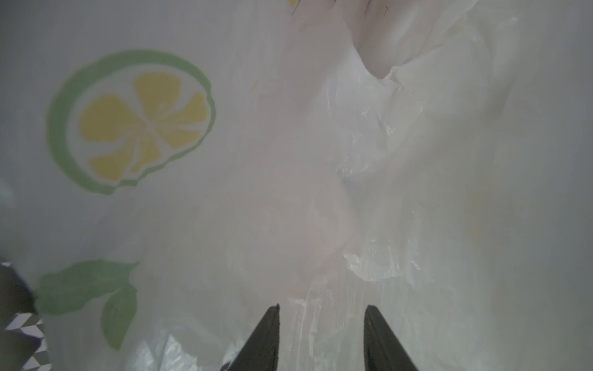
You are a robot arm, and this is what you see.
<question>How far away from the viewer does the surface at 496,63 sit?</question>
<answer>4.6 inches</answer>
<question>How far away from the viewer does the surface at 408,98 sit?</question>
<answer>6.0 inches</answer>
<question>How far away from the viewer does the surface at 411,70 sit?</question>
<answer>5.8 inches</answer>
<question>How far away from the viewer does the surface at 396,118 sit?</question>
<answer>6.3 inches</answer>
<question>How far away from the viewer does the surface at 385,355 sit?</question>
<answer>2.6 inches</answer>
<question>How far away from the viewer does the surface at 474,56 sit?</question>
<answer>4.9 inches</answer>
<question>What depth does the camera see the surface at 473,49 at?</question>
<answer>4.9 inches</answer>
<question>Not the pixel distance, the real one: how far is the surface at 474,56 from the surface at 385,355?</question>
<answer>6.2 inches</answer>
